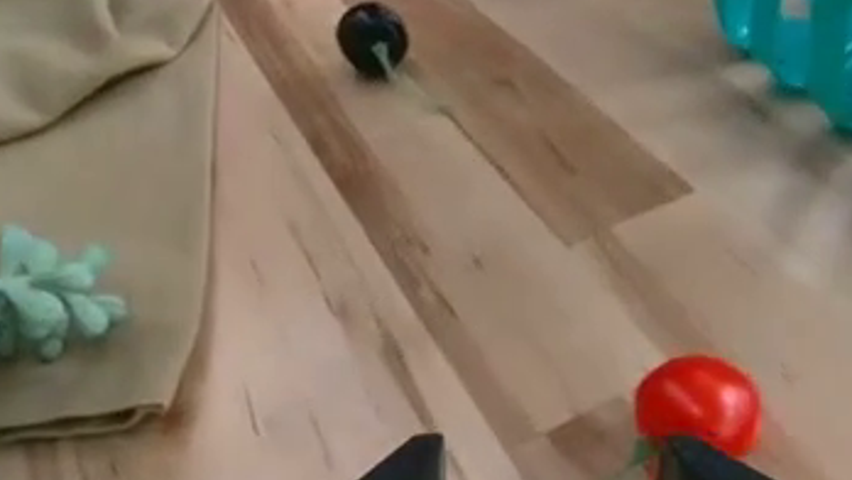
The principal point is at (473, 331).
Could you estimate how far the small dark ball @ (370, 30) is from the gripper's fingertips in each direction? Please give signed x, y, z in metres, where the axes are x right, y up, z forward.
(-0.050, 0.118, 0.157)
